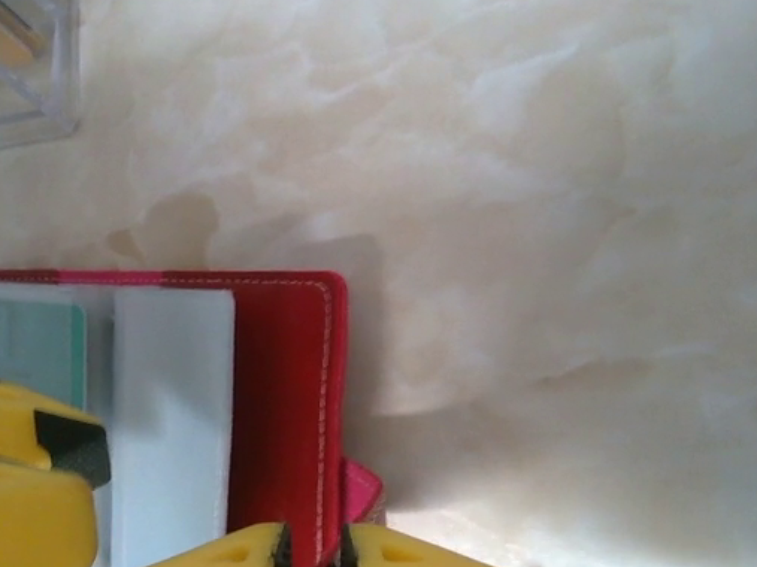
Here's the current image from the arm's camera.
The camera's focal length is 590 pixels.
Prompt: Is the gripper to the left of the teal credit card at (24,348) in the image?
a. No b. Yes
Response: a

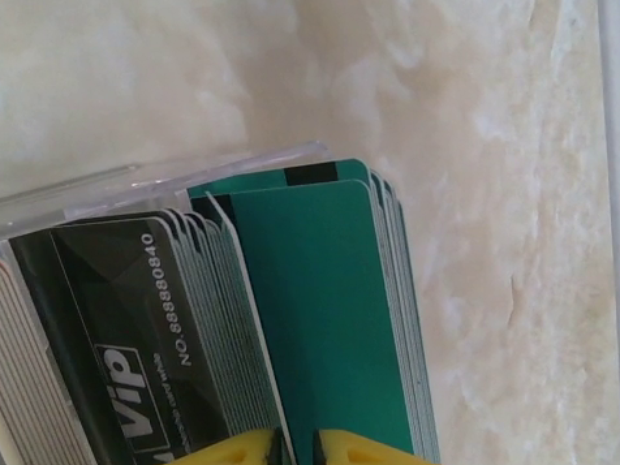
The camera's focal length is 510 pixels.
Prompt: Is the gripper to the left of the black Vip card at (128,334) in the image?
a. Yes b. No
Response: b

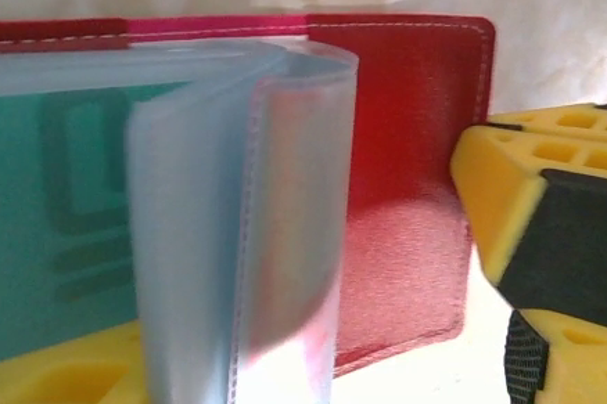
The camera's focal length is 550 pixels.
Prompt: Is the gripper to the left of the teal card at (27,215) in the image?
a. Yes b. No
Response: b

